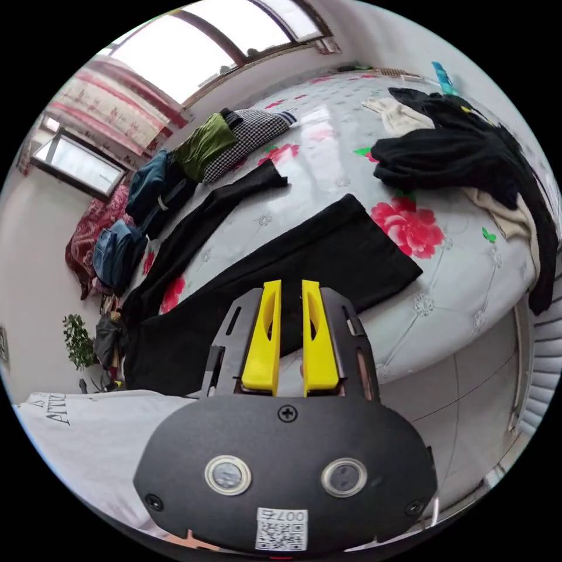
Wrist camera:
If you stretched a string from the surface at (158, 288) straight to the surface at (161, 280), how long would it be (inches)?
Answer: 1.5 inches
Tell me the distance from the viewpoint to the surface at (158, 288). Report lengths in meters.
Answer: 0.543 meters
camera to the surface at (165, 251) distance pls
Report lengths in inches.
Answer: 22.5 inches
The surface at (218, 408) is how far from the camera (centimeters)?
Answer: 4.5 centimeters
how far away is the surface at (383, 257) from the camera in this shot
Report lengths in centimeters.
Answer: 25.5 centimeters
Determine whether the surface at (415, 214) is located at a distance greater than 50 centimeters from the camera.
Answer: No
